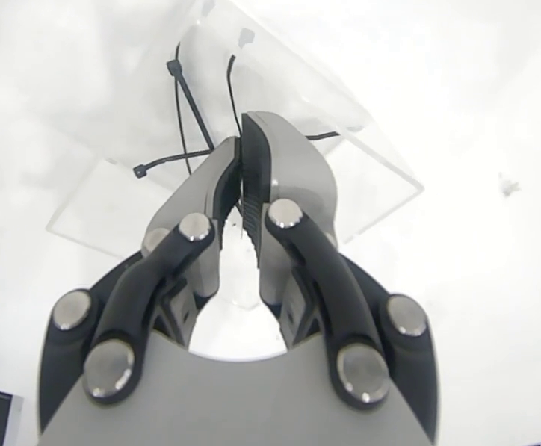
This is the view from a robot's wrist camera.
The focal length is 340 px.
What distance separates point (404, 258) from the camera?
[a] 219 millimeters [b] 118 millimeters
a
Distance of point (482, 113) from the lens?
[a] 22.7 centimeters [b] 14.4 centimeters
b
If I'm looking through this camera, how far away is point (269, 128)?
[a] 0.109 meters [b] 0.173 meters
a
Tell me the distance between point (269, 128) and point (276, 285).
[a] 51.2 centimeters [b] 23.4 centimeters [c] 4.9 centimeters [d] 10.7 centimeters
c
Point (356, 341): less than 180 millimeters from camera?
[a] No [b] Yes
b
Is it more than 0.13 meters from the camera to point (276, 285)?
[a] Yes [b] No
b
